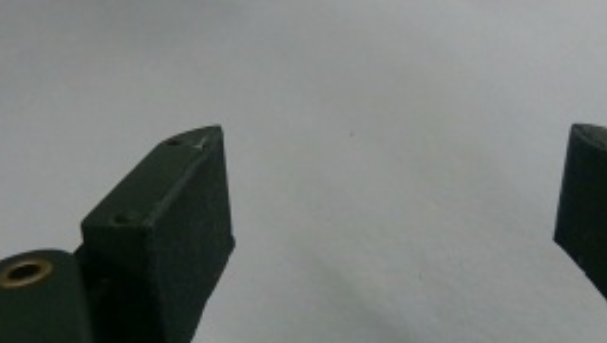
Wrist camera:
1. Check which of the surface at (203, 53) and the surface at (15, 263) is farther from the camera.
surface at (203, 53)
2. From the camera, how far is the surface at (472, 46)? Give it in mm. Number only.
215
3. Between the surface at (467, 315) and the surface at (451, 122), what's closest to the camera?
surface at (467, 315)
4. Under 98 mm from the camera, the surface at (412, 84)? Write 1 for yes and 0 for no.
0
5. What's the distance to the surface at (236, 41) from the camera position? Give it in mm. Number only.
212
6. What's the straight distance from the surface at (236, 41) over to the surface at (15, 263)? Give it in mm. Number only.
152
7. Could you work out the distance between the surface at (472, 46) and the surface at (412, 84)? Give it in mm. Number only.
37
